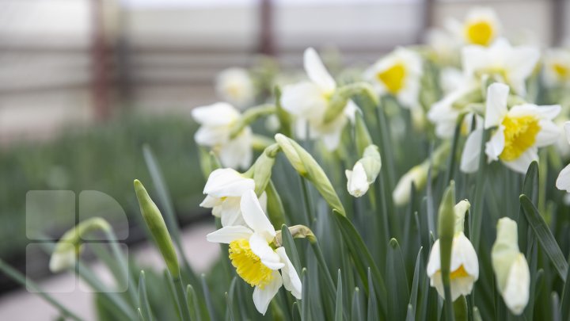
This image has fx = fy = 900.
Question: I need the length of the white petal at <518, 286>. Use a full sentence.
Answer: The true length of the white petal at <518, 286>, not its pixel size, is 3.4 cm.

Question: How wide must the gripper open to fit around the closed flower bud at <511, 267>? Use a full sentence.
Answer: The breadth of the closed flower bud at <511, 267> is about 2.0 cm.

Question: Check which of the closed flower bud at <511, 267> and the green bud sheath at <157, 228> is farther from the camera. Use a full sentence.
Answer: Depth comparison of the closed flower bud at <511, 267> and the green bud sheath at <157, 228>: the farther is the green bud sheath.

